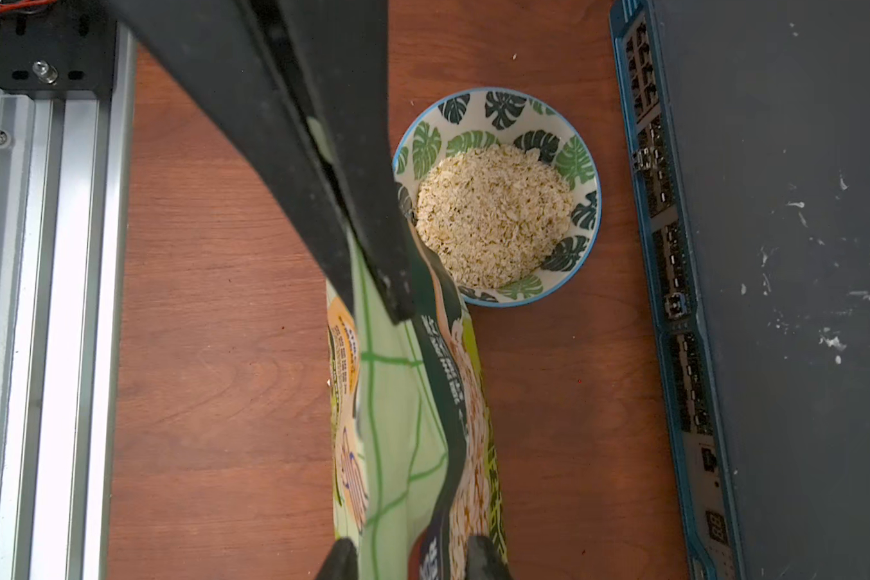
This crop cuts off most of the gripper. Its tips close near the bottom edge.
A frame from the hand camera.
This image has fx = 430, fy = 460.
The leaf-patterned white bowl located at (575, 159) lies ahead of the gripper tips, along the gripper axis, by 209 millimeters.
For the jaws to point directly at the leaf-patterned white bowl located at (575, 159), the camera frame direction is up.
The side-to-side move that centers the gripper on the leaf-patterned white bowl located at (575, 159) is 93 millimeters right.
